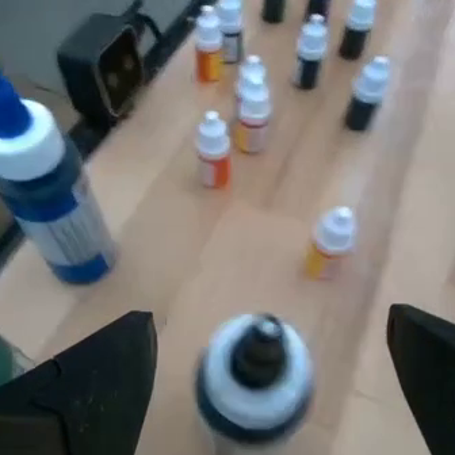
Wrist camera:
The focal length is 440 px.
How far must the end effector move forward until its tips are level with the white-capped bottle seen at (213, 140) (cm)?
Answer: 14.2 cm
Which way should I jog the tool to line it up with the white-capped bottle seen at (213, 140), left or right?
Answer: Left
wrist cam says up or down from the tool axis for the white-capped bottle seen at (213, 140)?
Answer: Up
